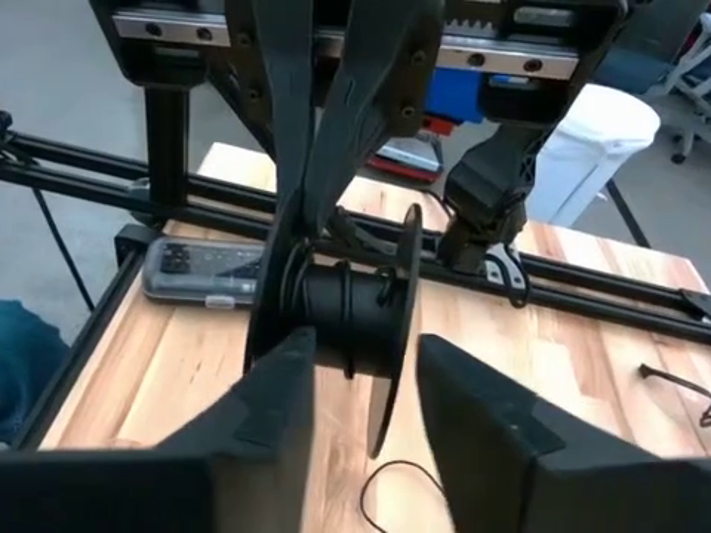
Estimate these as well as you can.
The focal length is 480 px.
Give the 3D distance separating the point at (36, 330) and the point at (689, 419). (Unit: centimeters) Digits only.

74.2

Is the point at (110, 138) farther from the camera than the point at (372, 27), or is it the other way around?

point at (110, 138)

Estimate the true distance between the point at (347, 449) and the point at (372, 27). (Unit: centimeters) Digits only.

36.7

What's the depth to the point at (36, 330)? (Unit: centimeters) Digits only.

52.5

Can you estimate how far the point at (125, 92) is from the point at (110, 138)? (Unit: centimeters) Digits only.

38.3

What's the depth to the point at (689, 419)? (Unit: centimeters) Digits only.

54.7

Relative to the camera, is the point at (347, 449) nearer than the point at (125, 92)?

Yep

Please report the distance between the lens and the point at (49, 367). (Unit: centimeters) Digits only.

52.9

